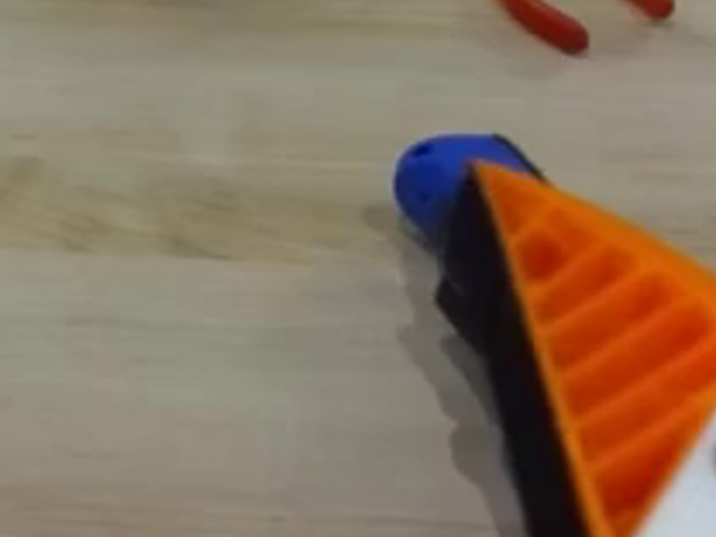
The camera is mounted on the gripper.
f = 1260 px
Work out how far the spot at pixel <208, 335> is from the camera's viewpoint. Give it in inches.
approximately 15.1 inches
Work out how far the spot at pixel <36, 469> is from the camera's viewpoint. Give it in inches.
approximately 13.4 inches
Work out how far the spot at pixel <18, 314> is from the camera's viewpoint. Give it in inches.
approximately 14.9 inches
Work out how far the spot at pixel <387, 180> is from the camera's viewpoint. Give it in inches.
approximately 17.5 inches
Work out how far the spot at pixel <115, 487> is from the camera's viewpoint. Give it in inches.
approximately 13.4 inches
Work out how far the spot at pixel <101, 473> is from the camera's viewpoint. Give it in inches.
approximately 13.5 inches
